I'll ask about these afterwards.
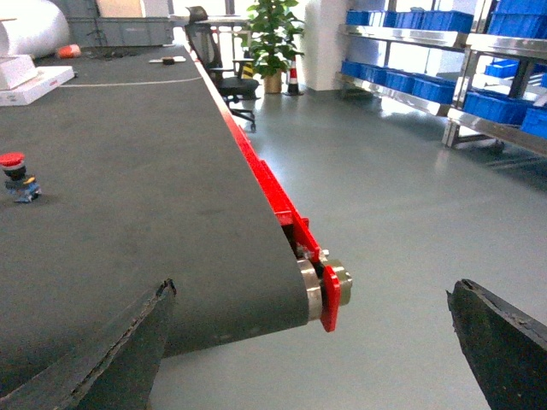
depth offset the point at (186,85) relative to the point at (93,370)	138 cm
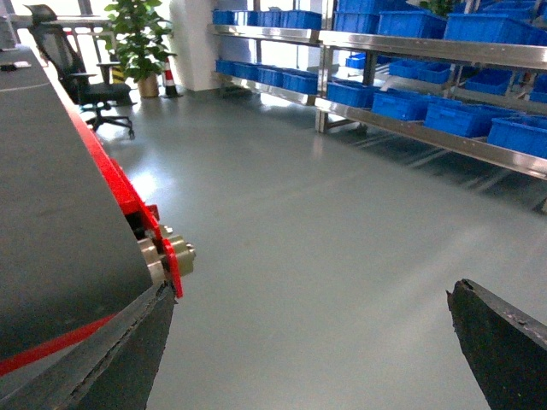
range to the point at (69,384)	6 cm
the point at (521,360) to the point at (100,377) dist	9 cm
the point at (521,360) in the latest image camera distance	8 cm
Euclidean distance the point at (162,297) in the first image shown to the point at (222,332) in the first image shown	35 cm
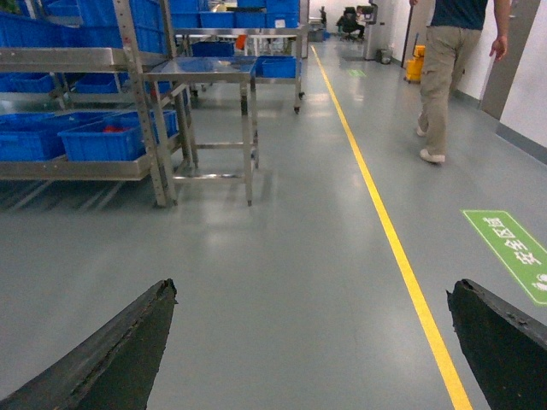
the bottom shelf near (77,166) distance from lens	180 cm
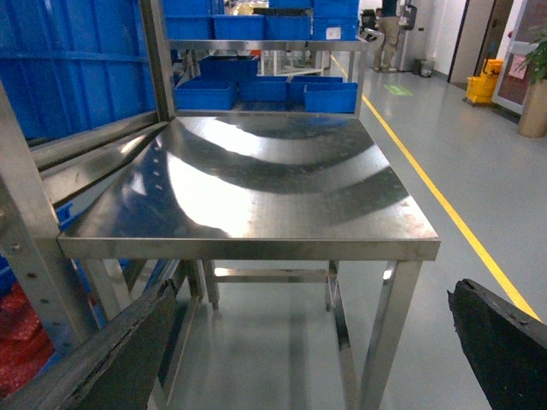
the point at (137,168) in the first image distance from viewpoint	72 cm
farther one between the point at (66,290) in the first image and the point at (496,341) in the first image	The point at (66,290) in the first image
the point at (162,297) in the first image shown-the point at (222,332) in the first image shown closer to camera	The point at (162,297) in the first image shown
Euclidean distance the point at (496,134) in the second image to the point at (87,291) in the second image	233 cm
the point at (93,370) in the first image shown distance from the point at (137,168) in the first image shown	72 cm
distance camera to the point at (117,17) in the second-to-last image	155 cm
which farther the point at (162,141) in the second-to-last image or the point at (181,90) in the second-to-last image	The point at (181,90) in the second-to-last image
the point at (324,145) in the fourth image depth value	81 cm
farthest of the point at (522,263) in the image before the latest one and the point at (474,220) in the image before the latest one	The point at (474,220) in the image before the latest one
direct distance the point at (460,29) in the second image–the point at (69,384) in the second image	257 cm
